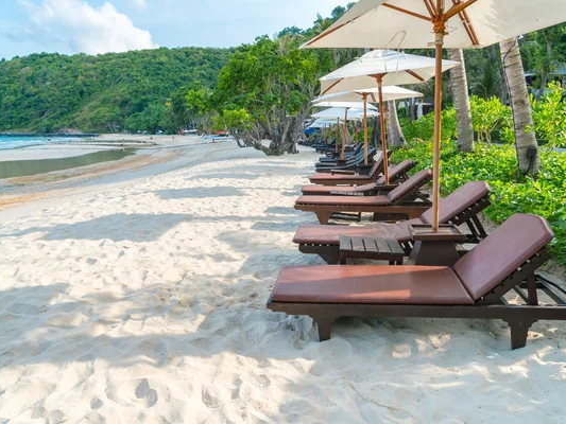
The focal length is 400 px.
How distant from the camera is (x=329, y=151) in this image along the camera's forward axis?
1891 centimetres

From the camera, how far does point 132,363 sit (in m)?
2.51

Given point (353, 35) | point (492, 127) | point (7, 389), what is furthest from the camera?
point (492, 127)

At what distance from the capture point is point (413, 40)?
13.6 ft

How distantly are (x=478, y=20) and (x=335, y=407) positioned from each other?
337 cm

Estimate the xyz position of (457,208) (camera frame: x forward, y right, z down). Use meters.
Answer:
(3.74, 1.63, -0.04)

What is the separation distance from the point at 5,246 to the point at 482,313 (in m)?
5.57

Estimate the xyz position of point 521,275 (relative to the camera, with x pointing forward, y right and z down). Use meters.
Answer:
(2.42, 1.45, 0.38)

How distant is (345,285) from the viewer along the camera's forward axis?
276 centimetres

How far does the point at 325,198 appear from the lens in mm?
5713

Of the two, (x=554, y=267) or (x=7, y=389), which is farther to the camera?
(x=554, y=267)

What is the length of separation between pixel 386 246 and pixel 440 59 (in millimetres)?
1529

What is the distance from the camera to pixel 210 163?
57.1 ft

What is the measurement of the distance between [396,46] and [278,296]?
2.82m

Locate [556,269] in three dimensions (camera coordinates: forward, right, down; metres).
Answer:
(3.66, 2.51, 0.53)

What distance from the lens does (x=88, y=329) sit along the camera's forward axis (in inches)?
116

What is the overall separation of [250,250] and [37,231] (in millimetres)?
3422

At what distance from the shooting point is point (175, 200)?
7836mm

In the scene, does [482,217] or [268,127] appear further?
[268,127]

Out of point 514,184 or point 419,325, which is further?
point 514,184

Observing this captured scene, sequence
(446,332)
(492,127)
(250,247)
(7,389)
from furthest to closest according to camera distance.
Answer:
1. (492,127)
2. (250,247)
3. (446,332)
4. (7,389)

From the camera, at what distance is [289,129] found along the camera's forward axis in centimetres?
2094

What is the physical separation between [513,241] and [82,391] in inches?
109
